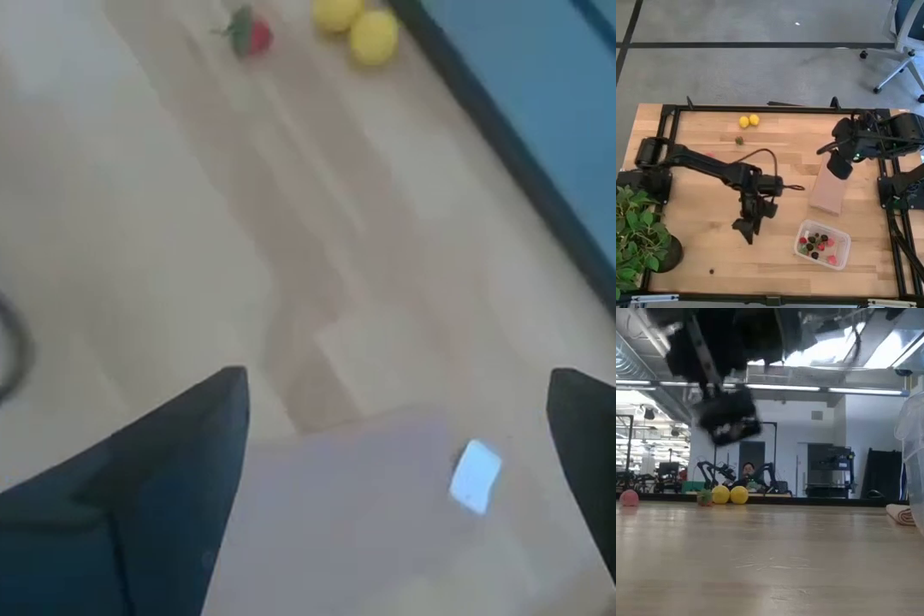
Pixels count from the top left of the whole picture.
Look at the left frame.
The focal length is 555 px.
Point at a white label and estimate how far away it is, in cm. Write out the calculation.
Pixel: (476, 474)
Edges: (465, 506), (485, 444)
Size in pixels = sqrt((485 - 465)**2 + (506 - 444)**2) = 65 px
Physical size ~ 5.0 cm
Depth = focal length * physical size / size in pixels = 555 * 5.0 / 65 = 42.7 cm
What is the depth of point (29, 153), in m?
0.434
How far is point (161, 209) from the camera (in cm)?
44.3
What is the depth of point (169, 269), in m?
0.431
